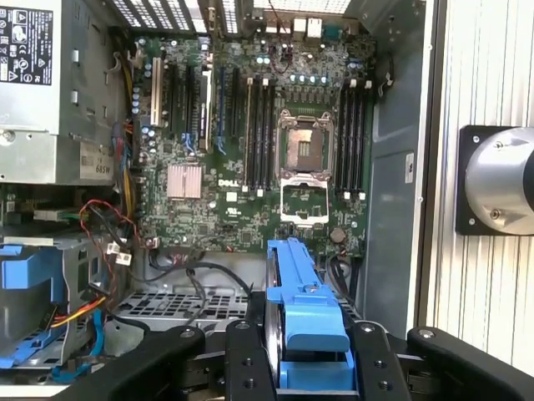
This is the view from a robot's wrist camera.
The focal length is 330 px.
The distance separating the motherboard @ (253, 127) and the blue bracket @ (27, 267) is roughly 29.7 cm.
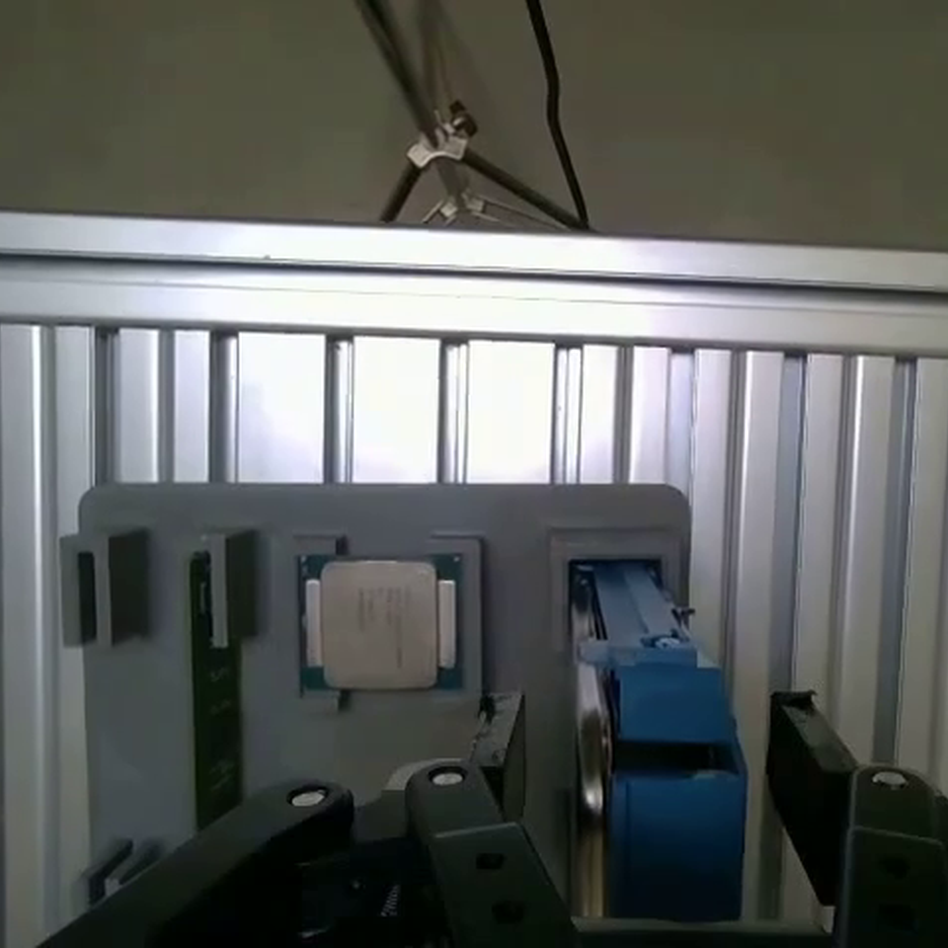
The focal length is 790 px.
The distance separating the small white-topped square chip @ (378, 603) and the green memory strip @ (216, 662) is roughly 5.5 cm.
